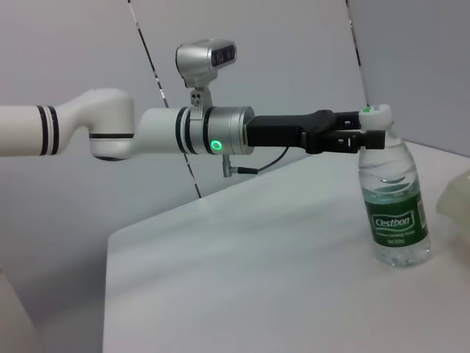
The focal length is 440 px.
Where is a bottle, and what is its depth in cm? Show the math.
Position in the image: (389, 180)
Opposite edges: (374, 105), (406, 266)
Span in pixels = sqrt((406 - 374)^2 + (266 - 105)^2) = 164 px
True span: about 18.4 cm
Depth = focal length * true span / span in pixels = 440 * 18.4 / 164 = 49.4 cm
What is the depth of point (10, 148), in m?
0.491
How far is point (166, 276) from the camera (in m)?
0.644
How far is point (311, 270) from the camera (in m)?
0.548
